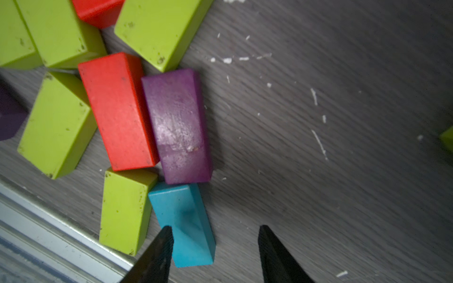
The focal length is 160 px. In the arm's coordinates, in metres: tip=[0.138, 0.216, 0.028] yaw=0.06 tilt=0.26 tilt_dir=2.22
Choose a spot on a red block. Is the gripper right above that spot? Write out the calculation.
Red block: at (117, 110)
Going straight down, the gripper lands at: (223, 210)
Offset right in the image ≈ -0.058 m
Offset up in the image ≈ 0.067 m
Image right, in the arm's axes = (cos(yaw), sin(yaw)) = (cos(0.06), sin(0.06)) = (0.998, 0.060)
Image up, in the arm's axes = (-sin(yaw), cos(yaw)) = (-0.060, 0.998)
Move = offset right * image right + offset up * image up = -0.058 * (0.998, 0.060) + 0.067 * (-0.060, 0.998) = (-0.062, 0.063) m
Target = tip + move = (0.138, 0.216) + (-0.062, 0.063) = (0.076, 0.279) m
Length of the move = sqrt((-0.062)^2 + 0.063^2) = 0.088 m
Lined up (within 0.02 m)? 0.088 >= 0.02, so no
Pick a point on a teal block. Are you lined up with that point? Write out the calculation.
Teal block: at (182, 220)
Going straight down, the gripper lands at: (223, 210)
Offset right in the image ≈ -0.026 m
Offset up in the image ≈ 0.001 m
Image right, in the arm's axes = (cos(yaw), sin(yaw)) = (cos(0.06), sin(0.06)) = (0.998, 0.060)
Image up, in the arm's axes = (-sin(yaw), cos(yaw)) = (-0.060, 0.998)
Move = offset right * image right + offset up * image up = -0.026 * (0.998, 0.060) + 0.001 * (-0.060, 0.998) = (-0.026, -0.001) m
Target = tip + move = (0.138, 0.216) + (-0.026, -0.001) = (0.112, 0.215) m
Length of the move = sqrt((-0.026)^2 + (-0.001)^2) = 0.026 m
Lined up (within 0.02 m)? 0.026 >= 0.02, so no
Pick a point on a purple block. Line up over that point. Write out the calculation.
Purple block: at (179, 127)
Going straight down, the gripper lands at: (223, 210)
Offset right in the image ≈ -0.024 m
Offset up in the image ≈ 0.059 m
Image right, in the arm's axes = (cos(yaw), sin(yaw)) = (cos(0.06), sin(0.06)) = (0.998, 0.060)
Image up, in the arm's axes = (-sin(yaw), cos(yaw)) = (-0.060, 0.998)
Move = offset right * image right + offset up * image up = -0.024 * (0.998, 0.060) + 0.059 * (-0.060, 0.998) = (-0.027, 0.057) m
Target = tip + move = (0.138, 0.216) + (-0.027, 0.057) = (0.111, 0.273) m
Length of the move = sqrt((-0.027)^2 + 0.057^2) = 0.063 m
Lined up to begin with (within 0.02 m)? 0.063 >= 0.02, so no
